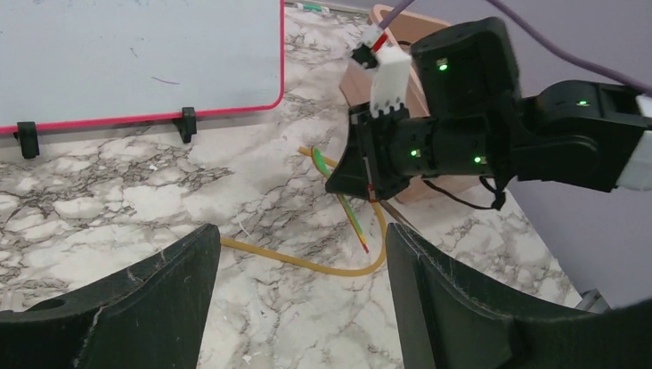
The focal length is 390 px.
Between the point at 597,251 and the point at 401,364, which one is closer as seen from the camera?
the point at 401,364

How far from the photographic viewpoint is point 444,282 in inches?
3.45

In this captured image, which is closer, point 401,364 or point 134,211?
point 134,211

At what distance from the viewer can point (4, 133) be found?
1.112 feet

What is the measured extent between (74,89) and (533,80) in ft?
2.463

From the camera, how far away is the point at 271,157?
1.672ft

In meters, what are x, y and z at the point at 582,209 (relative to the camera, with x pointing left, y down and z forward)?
(-0.479, 0.047, 0.715)

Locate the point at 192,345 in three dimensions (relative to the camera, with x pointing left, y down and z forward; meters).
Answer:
(0.040, 0.048, 0.114)

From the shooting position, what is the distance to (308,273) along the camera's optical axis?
1.470 feet

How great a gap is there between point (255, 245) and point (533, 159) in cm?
28.9

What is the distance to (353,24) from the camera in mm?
805

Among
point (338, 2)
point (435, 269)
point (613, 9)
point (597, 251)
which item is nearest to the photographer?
point (435, 269)

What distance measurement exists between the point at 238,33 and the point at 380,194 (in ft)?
0.831

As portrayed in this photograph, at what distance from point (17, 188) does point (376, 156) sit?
330mm

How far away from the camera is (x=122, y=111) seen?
395 mm

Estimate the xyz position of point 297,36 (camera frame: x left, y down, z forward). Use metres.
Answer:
(0.051, -0.261, 0.681)

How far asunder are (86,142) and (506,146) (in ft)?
1.320

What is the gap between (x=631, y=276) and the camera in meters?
0.678

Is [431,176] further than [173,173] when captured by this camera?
No

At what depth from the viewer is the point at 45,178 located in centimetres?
35.8

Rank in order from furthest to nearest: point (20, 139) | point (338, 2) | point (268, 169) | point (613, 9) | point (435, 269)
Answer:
point (338, 2) > point (613, 9) > point (268, 169) > point (20, 139) > point (435, 269)

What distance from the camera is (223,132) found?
1.611 ft

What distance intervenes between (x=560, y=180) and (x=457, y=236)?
342mm
